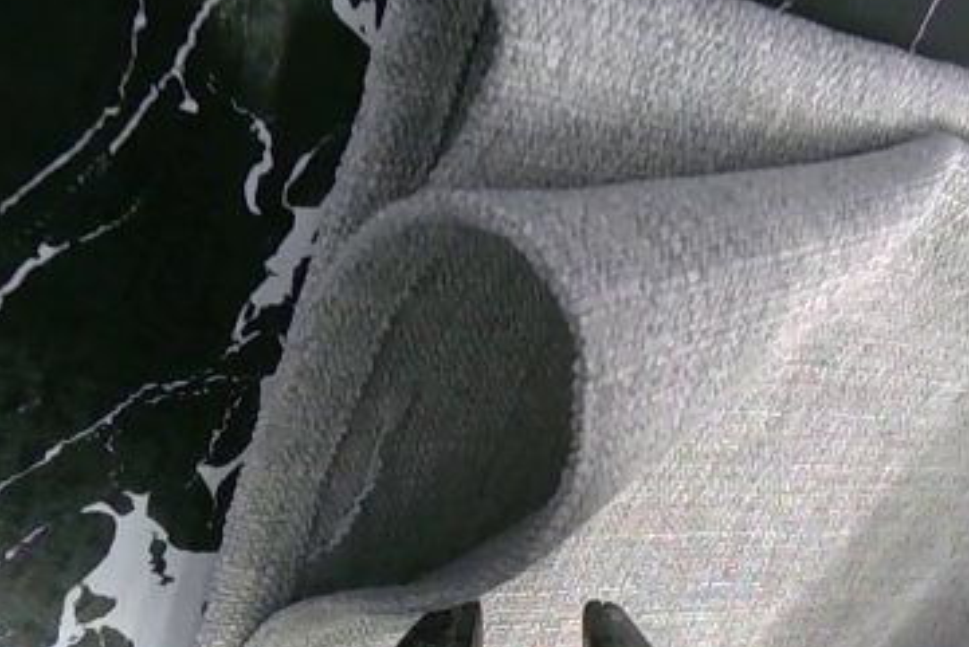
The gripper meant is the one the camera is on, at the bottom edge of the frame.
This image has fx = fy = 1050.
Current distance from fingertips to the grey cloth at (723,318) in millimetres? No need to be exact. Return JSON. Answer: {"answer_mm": 55}
